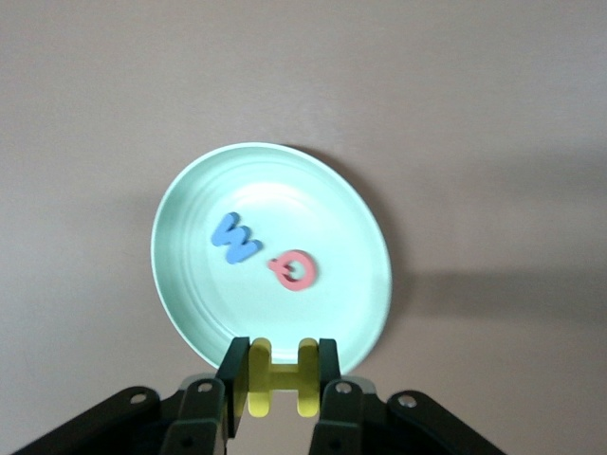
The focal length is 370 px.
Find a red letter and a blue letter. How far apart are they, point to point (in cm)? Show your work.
Red letter: pixel (293, 269), depth: about 29.5 cm
Blue letter: pixel (234, 240), depth: about 30.2 cm
Offset across the image: about 5.4 cm
Depth offset = 30.2 - 29.5 = 0.7 cm
Total distance = sqrt(offset across the image^2 + depth offset^2) = sqrt(5.4^2 + 0.7^2) = 5.4 cm
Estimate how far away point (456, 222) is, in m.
0.26
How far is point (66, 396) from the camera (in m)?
0.43
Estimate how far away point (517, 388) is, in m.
0.27
